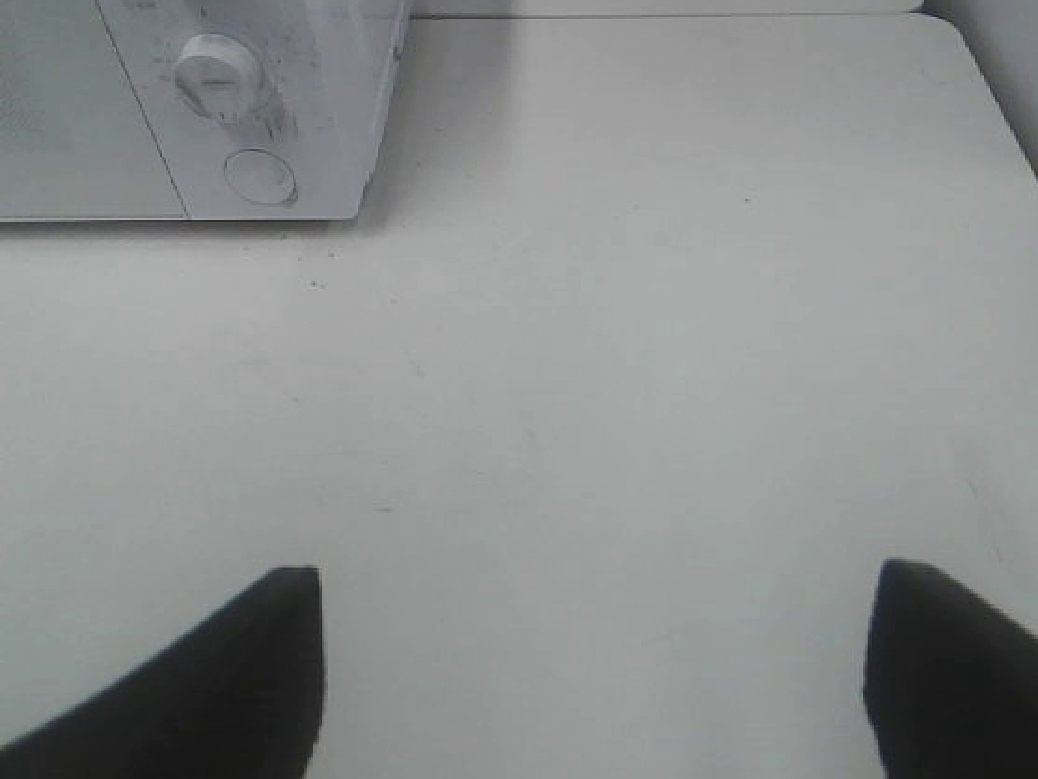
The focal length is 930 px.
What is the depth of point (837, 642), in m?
0.371
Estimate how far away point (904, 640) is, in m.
0.109
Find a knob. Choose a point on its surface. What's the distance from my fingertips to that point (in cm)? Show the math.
Where the fingertips would meet: at (597, 630), depth ~ 12.0 cm
Knob: at (220, 81), depth ~ 43.2 cm
Ahead = object depth - fingertip depth = 43.2 - 12.0 = 31.2 cm
Right of the fingertips ~ -17.3 cm
Down from the fingertips ~ -17.3 cm
Total distance = sqrt(ahead**2 + right**2 + down**2) = sqrt(31.2**2 + (-17.3)**2 + (-17.3)**2) = 39.6 cm
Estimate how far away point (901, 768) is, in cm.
11.2
